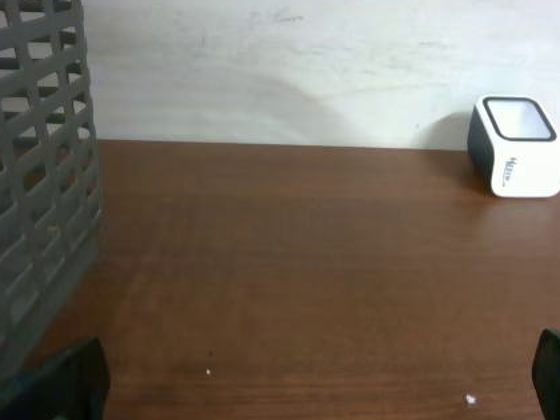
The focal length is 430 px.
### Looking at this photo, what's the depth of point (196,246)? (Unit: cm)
Roughly 41.9 cm.

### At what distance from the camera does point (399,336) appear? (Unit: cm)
Roughly 31.6 cm.

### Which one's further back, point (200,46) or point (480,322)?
Point (200,46).

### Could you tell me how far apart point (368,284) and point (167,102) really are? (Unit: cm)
Roughly 40.2 cm.

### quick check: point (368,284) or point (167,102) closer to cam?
Point (368,284).

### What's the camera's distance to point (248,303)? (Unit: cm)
Roughly 35.1 cm.

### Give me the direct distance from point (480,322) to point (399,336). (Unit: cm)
Roughly 6.9 cm.

